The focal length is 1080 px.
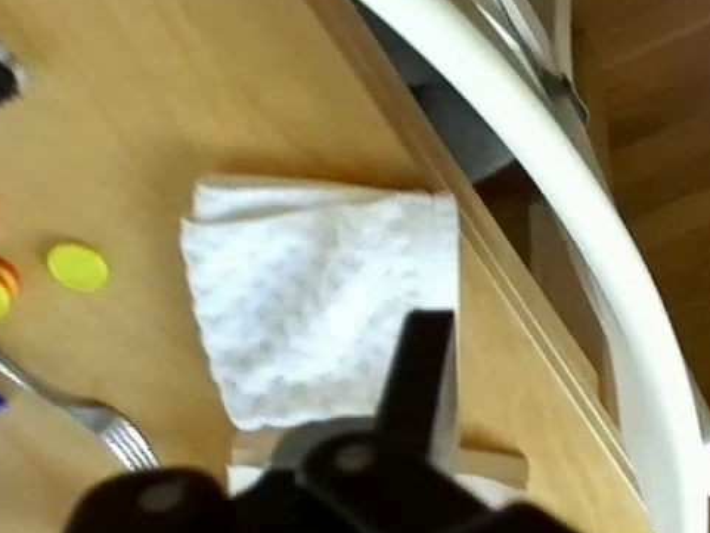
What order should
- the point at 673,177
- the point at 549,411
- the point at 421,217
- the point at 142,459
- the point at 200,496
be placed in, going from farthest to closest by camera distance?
the point at 673,177 > the point at 142,459 > the point at 549,411 > the point at 421,217 > the point at 200,496

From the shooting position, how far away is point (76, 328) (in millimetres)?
740

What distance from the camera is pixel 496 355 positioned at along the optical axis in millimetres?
711

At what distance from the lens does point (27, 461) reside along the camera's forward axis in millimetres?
821

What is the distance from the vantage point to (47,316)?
2.414 ft

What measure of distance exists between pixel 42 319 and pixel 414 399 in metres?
0.638

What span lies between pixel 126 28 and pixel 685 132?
3.409ft

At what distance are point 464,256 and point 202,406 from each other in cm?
22.2

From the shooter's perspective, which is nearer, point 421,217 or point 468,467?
point 421,217

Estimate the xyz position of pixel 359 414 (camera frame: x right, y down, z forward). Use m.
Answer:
(0.005, 0.094, 0.703)

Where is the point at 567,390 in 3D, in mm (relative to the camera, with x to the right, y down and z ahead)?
(144, 84, 725)

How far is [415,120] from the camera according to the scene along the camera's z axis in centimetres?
65.2

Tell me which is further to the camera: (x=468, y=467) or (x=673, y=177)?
(x=673, y=177)

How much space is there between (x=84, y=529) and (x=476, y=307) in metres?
0.587

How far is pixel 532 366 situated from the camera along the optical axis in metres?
0.714

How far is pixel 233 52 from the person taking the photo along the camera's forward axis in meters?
0.602

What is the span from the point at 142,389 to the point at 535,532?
2.270 ft

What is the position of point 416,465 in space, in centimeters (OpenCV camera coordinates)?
(0.7, 2.1, 11.7)

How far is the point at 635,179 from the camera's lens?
4.984 ft

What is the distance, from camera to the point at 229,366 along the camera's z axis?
0.708m

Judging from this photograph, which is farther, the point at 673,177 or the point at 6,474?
the point at 673,177

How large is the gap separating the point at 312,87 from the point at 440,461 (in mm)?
489

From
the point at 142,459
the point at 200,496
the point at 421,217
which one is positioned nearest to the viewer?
the point at 200,496
